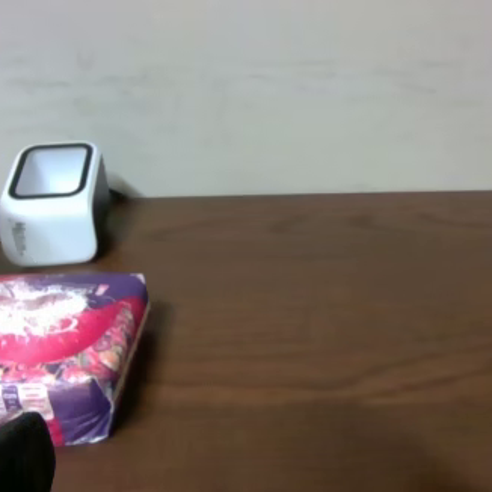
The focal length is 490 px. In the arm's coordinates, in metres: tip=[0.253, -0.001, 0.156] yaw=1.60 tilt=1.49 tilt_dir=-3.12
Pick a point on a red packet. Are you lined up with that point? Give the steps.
Red packet: at (21, 359)
Spot straight below the gripper: below the image
Error right in the image ~ -0.153 m
Error up in the image ~ 0.151 m
Image right, in the arm's axes = (cos(yaw), sin(yaw)) = (cos(1.60), sin(1.60)) = (-0.029, 1.000)
Image up, in the arm's axes = (-sin(yaw), cos(yaw)) = (-1.000, -0.029)
Move = error right * image right + error up * image up = -0.153 * (-0.029, 1.000) + 0.151 * (-1.000, -0.029) = (-0.147, -0.157) m
Goal = tip + move = (0.253, -0.001) + (-0.147, -0.157) = (0.106, -0.158) m
Length of the move = sqrt((-0.147)**2 + (-0.157)**2) = 0.215 m
Lined up (within 0.02 m)? 0.215 >= 0.02, so no
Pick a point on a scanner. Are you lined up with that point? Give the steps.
Scanner: at (52, 199)
Spot straight below the gripper: below the image
Error right in the image ~ -0.220 m
Error up in the image ~ 0.360 m
Image right, in the arm's axes = (cos(yaw), sin(yaw)) = (cos(1.60), sin(1.60)) = (-0.029, 1.000)
Image up, in the arm's axes = (-sin(yaw), cos(yaw)) = (-1.000, -0.029)
Move = error right * image right + error up * image up = -0.220 * (-0.029, 1.000) + 0.360 * (-1.000, -0.029) = (-0.354, -0.230) m
Goal = tip + move = (0.253, -0.001) + (-0.354, -0.230) = (-0.101, -0.231) m
Length of the move = sqrt((-0.354)**2 + (-0.230)**2) = 0.422 m
Lined up (within 0.02 m)? 0.422 >= 0.02, so no
